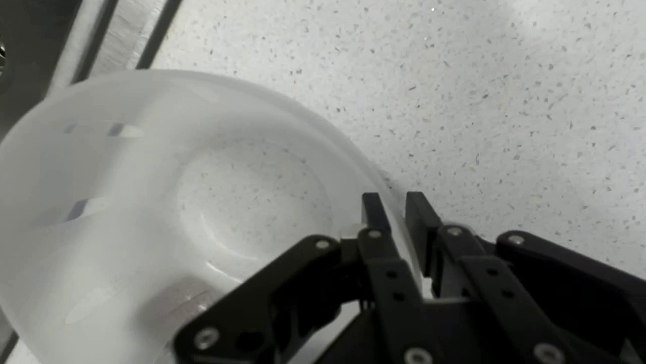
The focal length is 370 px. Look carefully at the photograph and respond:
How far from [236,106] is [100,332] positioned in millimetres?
143

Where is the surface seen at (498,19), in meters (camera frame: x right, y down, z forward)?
(0.089, -0.082, 0.190)

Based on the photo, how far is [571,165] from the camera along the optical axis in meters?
0.21

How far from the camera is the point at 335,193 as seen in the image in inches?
9.12

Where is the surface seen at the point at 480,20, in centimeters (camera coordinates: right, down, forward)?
(8.0, -8.1, 19.1)

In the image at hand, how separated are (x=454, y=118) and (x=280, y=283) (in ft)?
0.50

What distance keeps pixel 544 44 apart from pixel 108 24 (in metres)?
0.24

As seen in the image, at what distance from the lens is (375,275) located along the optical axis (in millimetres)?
94

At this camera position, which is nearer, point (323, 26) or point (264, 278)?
point (264, 278)

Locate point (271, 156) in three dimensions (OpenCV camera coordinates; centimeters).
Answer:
(-3.4, -1.3, 22.9)

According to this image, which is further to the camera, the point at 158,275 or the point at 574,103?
the point at 158,275

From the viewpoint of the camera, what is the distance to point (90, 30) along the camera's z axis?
0.700 ft

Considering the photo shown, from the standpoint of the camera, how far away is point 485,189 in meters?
0.22

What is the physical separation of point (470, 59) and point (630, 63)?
0.08 meters

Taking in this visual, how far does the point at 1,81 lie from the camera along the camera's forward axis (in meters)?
0.23

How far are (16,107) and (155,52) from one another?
0.11m

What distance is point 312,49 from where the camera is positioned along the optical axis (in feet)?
0.67

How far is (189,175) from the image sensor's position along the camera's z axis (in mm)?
239

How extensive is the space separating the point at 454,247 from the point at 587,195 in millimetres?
155

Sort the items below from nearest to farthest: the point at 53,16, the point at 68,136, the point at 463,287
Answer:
the point at 463,287, the point at 68,136, the point at 53,16

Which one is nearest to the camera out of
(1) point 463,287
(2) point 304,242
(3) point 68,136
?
(1) point 463,287

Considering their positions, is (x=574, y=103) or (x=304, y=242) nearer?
(x=304, y=242)

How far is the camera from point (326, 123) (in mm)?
217
